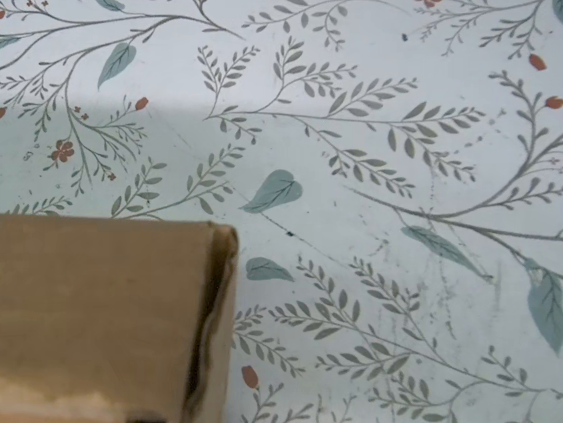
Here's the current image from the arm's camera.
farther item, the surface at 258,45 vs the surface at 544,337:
The surface at 258,45
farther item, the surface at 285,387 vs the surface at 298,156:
The surface at 298,156
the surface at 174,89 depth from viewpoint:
25.3 centimeters
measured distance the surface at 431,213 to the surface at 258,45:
12.6 centimeters
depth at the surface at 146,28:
26.7 centimeters
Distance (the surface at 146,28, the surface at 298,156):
11.7 centimeters
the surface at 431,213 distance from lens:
24.4 centimeters
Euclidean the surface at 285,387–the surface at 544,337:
11.5 centimeters
